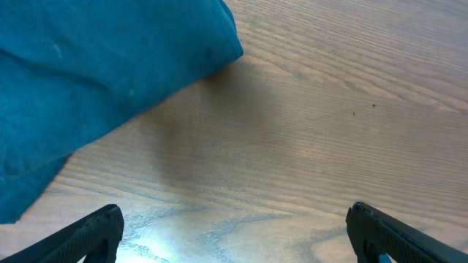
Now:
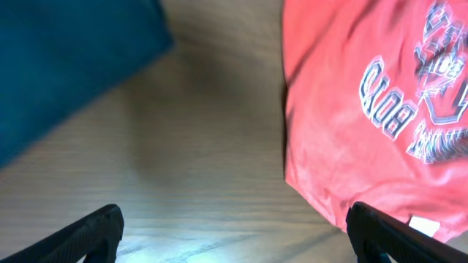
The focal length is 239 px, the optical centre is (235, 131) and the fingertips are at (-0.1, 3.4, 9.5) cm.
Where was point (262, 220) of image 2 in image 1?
[297, 205]
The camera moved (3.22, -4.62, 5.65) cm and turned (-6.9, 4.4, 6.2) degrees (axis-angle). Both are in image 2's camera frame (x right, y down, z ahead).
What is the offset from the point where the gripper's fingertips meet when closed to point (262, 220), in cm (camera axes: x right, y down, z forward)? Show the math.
Match in image 1: (297, 205)
Lens distortion: small
With the camera's turn undone = (297, 205) rotated by (6.9, -4.4, -6.2) degrees = (282, 168)
Disparity in y = 168 - 220 = -52 px
Pixels from centre = 168 - 131 = 37 px
Depth = (focal length * move down - pixels from centre * move ahead) / disparity = (239 * (-4.62) - 37 * 5.65) / (-52) = (-1104.18 - 209.05) / (-52) = -1313.23 / (-52) = 25.3 cm
Right of the camera = (x - centre x) * depth / focal length = (262 - 235) * 25.3 / 239 = 2.9 cm
Down from the camera = (y - centre y) * depth / focal length = (220 - 131) * 25.3 / 239 = 9.4 cm
From the fingertips = (right, down, depth) - fingertips = (2.9, 9.4, 25.3) - (-0.1, 3.4, 9.5) = (3.0, 6.0, 15.8) cm
If I closed now, would that point be between the fingertips? no
